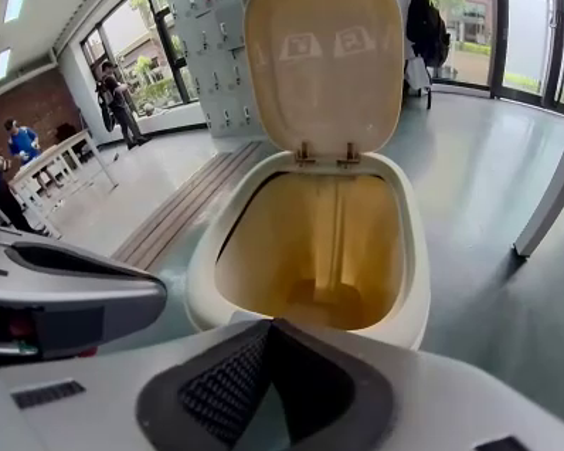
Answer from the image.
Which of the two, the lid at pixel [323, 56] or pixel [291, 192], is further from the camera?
pixel [291, 192]

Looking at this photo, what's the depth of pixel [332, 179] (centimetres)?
approximately 33.8 cm

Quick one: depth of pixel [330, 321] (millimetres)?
approximately 477 mm

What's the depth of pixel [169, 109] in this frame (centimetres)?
approximately 307.7 cm

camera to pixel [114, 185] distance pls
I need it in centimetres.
approximately 212.7 cm

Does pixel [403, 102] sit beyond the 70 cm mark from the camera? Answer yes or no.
yes

